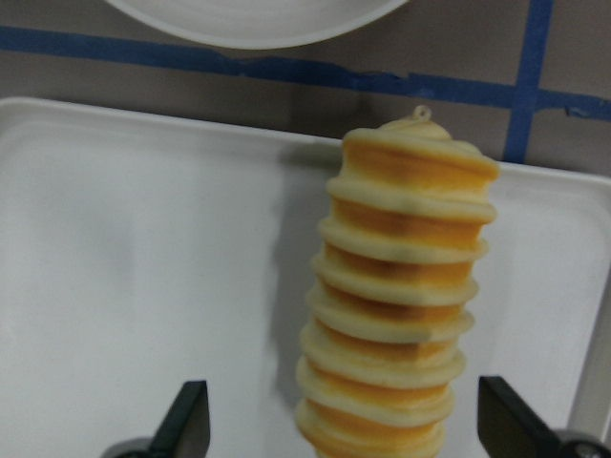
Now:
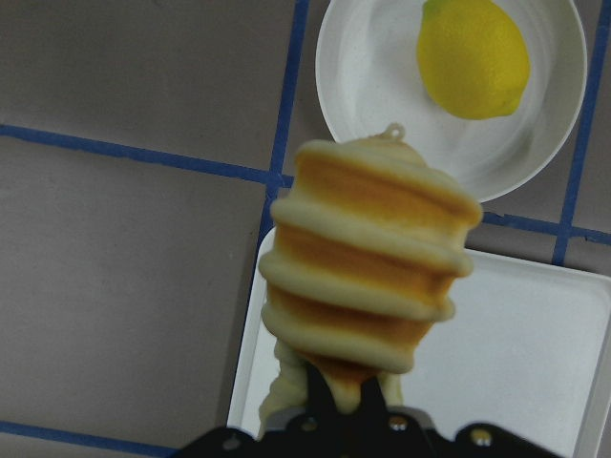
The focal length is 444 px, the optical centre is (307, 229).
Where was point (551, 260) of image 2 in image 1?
[502, 152]
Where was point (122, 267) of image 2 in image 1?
out of view
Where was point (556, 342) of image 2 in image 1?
[516, 303]
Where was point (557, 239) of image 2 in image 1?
[511, 114]
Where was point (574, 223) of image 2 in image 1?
[543, 85]
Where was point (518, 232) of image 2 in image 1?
[438, 106]
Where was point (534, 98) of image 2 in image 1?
out of view
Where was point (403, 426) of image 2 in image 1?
on the gripper
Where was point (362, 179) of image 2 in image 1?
moved
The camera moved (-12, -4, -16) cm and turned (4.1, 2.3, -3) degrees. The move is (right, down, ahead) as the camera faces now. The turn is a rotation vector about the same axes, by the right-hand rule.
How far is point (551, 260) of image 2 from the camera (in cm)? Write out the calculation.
In image 1: (502, 152)
Lens distortion: small
Without the rotation = (502, 152) rotated by (-4.1, -2.3, 3) degrees = (482, 195)
Disparity in x = 482 − 551 = -69 px
Pixels from centre = 482 − 307 = 175 px
Depth = (focal length × move right − pixels from centre × move ahead) ÷ disparity = (444 × (-12) − 175 × (-16)) ÷ (-69) = (-5328 − (-2800)) ÷ (-69) = -2528 ÷ (-69) = 36.6 cm
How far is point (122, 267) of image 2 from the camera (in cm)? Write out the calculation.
In image 1: out of view, so can't triangulate
Depth ≈ 35.6 cm
